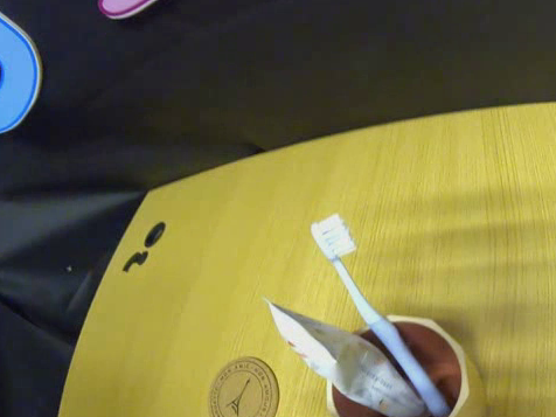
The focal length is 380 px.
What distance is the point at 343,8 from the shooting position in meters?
0.29

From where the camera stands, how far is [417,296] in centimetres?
28.2

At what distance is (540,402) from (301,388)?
0.638 feet

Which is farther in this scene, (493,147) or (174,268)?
(174,268)

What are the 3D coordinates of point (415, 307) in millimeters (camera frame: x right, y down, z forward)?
(109, 90, 277)

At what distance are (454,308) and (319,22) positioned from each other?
0.31 metres

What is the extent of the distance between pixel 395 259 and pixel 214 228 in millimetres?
290

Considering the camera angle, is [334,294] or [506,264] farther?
[334,294]

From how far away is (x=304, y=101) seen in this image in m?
0.42

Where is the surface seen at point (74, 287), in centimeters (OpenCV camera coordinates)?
(-55.5, 19.5, 87.0)

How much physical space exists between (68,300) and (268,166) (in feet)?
2.31

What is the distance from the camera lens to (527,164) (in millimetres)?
306

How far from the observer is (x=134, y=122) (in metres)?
0.49

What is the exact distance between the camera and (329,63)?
1.184 feet

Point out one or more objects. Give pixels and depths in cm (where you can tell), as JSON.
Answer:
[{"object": "toothbrush", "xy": [375, 313]}, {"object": "round coaster", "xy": [243, 397], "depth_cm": 31.3}, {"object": "white toothpaste tube", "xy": [346, 366]}, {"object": "tan cup", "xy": [466, 397], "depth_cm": 13.0}]

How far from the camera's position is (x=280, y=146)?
1.751ft

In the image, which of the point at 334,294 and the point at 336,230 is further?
the point at 334,294

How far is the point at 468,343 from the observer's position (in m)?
0.23
